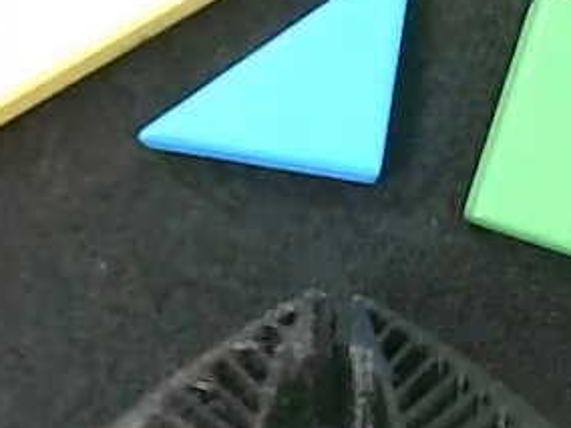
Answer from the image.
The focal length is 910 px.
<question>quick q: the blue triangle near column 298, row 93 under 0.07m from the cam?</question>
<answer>no</answer>
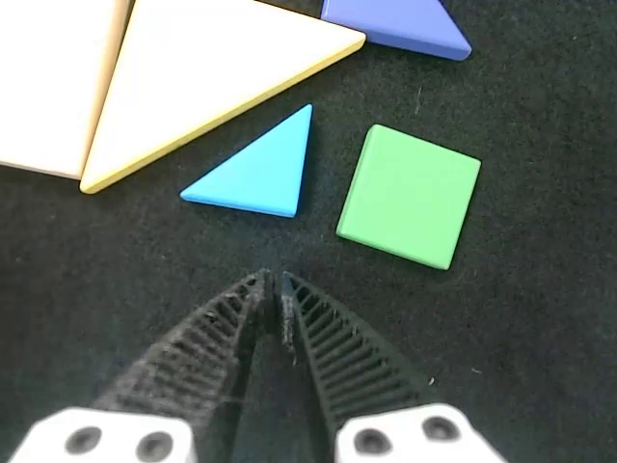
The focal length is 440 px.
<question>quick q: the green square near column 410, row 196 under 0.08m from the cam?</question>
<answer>no</answer>
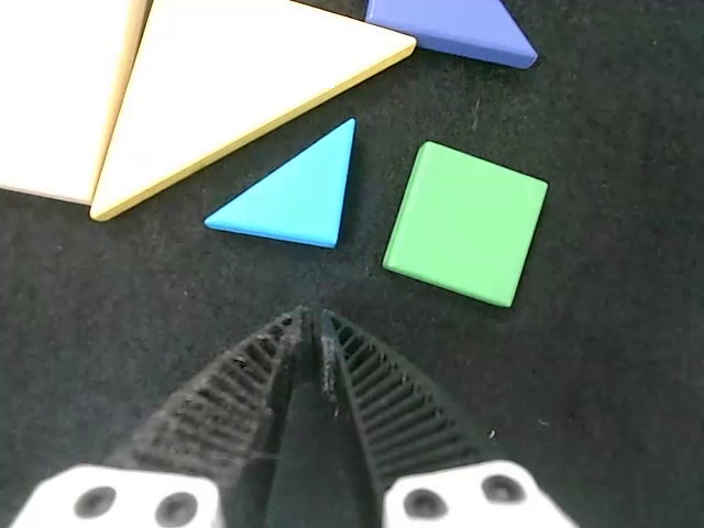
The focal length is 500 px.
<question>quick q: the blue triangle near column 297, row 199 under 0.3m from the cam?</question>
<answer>yes</answer>
